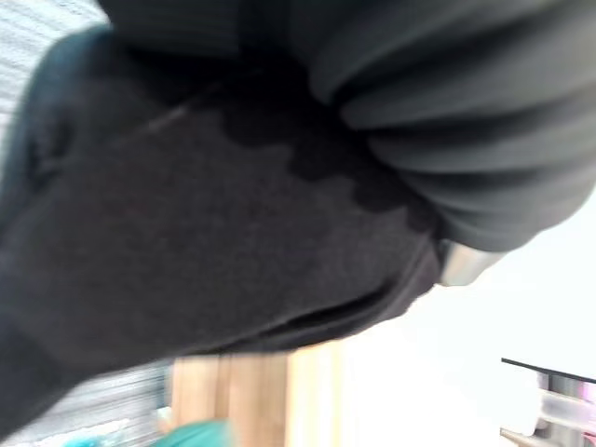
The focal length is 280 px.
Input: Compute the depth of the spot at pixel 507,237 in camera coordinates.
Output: 3.0 inches.
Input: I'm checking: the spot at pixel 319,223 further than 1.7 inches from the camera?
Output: Yep.
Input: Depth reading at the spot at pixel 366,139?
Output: 2.6 inches.
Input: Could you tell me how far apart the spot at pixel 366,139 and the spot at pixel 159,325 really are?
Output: 2.7 inches.
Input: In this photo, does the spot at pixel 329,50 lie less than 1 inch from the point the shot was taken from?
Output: Nope.
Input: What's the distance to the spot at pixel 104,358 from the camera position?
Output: 2.8 inches.
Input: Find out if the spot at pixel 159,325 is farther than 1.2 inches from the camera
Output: Yep.
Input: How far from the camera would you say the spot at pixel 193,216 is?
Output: 2.6 inches.
